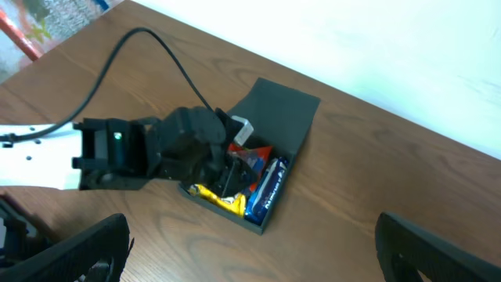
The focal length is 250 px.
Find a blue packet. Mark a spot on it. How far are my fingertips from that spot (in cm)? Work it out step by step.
Where the fingertips would meet: at (247, 233), depth ≈ 9.5 cm
Blue packet: at (261, 198), depth ≈ 52.8 cm
Ahead = object depth - fingertip depth = 52.8 - 9.5 = 43.3 cm
Right of the fingertips ≈ 2.9 cm
Down from the fingertips ≈ 8.7 cm
Distance = √(ahead² + right² + down²) = √(43.3² + 2.9² + 8.7²) = 44.3 cm
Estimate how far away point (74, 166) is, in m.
0.26
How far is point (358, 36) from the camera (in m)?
0.62
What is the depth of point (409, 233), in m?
0.07
